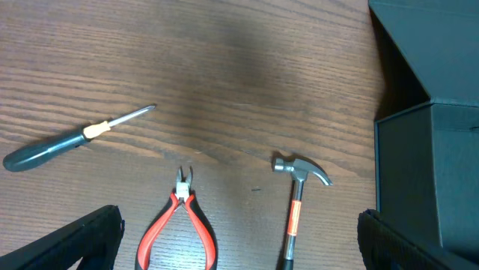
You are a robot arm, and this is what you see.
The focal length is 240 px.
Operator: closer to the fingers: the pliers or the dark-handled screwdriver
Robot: Nearer: the pliers
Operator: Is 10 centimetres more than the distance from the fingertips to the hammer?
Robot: Nope.
